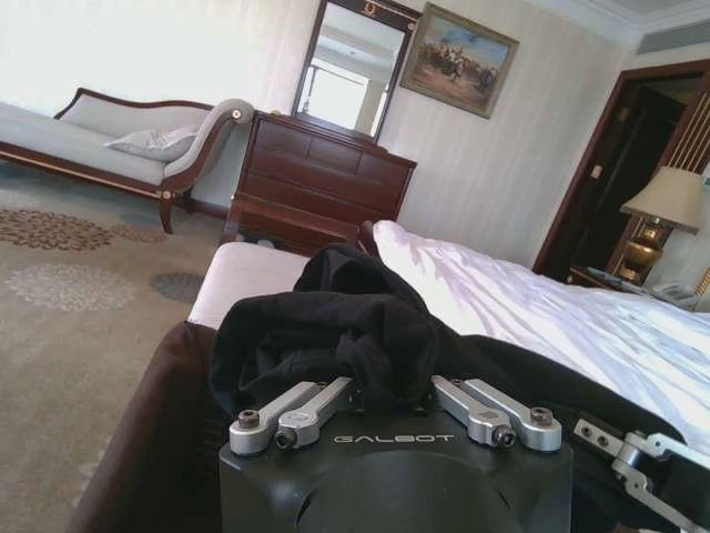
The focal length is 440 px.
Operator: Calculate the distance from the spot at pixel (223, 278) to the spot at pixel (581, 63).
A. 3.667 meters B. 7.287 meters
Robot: A
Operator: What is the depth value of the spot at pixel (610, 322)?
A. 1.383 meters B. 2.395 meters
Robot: A
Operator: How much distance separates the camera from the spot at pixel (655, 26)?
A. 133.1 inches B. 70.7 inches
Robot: A
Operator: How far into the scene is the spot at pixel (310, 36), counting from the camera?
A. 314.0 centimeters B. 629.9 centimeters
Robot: A
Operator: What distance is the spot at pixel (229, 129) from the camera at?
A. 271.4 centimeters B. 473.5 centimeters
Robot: A
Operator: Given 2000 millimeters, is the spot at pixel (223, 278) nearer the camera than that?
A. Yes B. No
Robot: A
